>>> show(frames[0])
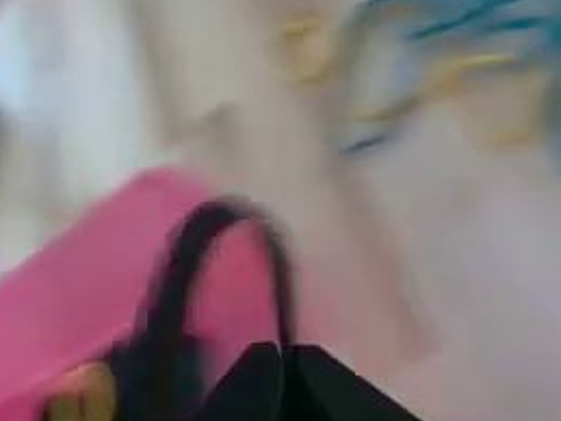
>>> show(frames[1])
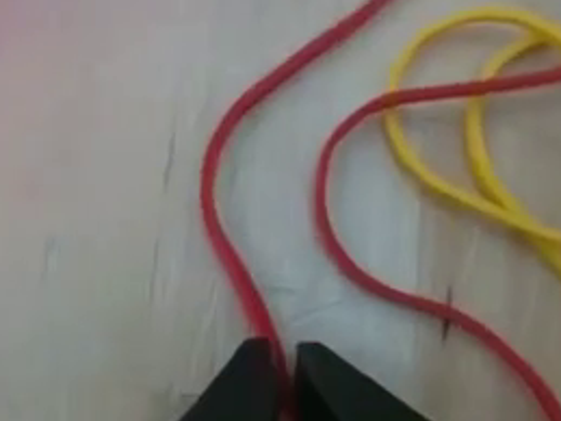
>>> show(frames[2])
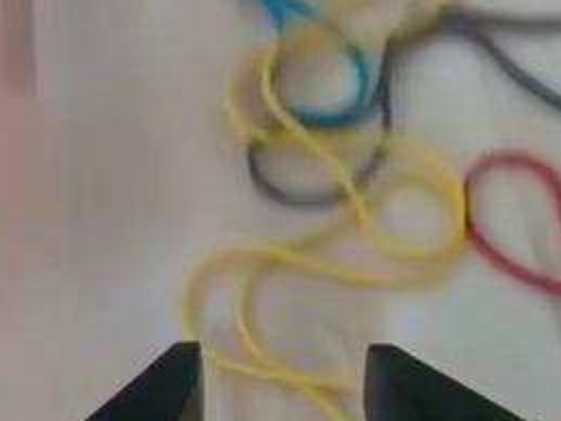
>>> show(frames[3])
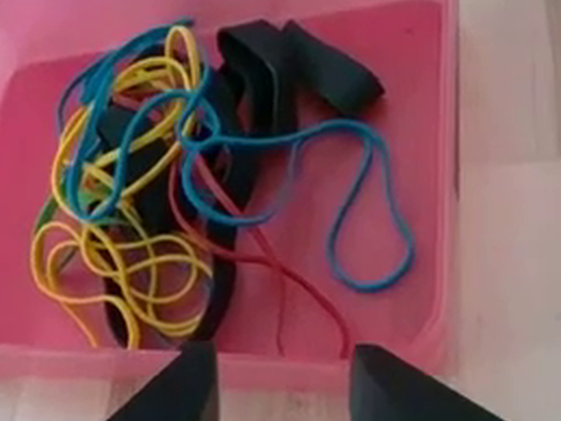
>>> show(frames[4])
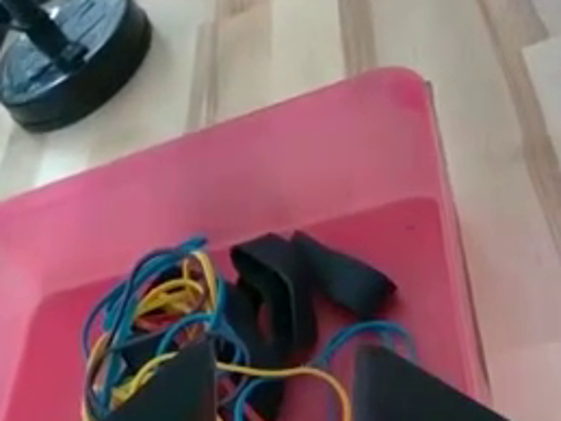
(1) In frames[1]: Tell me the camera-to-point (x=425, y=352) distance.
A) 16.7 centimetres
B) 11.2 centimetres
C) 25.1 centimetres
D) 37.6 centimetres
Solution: B
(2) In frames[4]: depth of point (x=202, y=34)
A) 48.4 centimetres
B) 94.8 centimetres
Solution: A
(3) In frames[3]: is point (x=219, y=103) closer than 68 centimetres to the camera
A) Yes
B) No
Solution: A
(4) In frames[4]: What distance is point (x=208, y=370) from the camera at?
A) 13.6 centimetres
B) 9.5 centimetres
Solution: B
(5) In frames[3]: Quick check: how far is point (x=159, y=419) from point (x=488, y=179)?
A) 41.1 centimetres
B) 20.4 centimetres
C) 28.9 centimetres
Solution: B
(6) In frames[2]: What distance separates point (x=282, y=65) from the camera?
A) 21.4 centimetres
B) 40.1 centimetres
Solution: A
